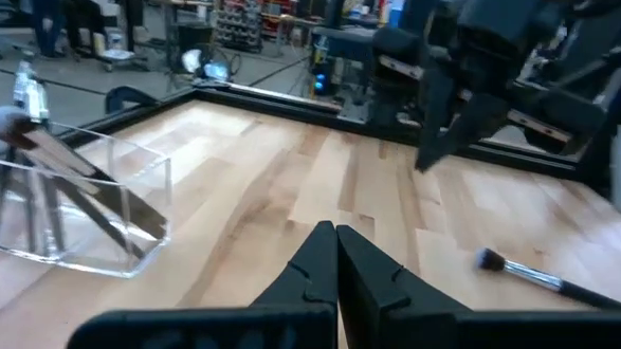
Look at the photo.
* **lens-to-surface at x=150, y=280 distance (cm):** 25
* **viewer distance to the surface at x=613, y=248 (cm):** 40
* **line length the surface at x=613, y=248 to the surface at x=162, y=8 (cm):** 498
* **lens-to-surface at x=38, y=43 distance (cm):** 354
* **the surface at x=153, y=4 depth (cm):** 421
